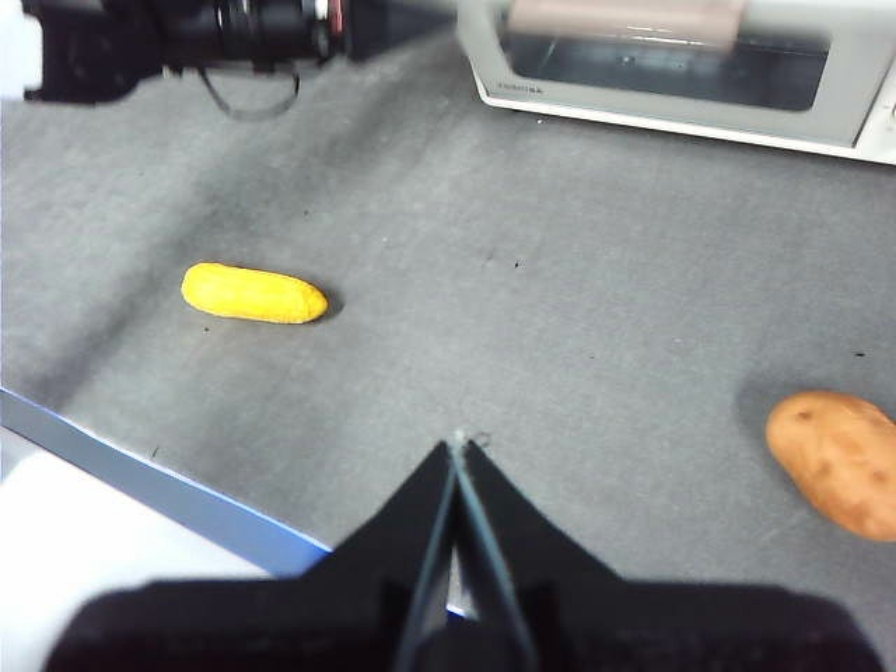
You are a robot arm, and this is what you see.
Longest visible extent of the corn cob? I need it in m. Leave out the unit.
0.133

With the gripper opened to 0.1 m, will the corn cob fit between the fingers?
Yes.

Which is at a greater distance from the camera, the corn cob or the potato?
corn cob

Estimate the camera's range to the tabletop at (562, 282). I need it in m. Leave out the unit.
0.497

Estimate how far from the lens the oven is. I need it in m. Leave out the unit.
0.449

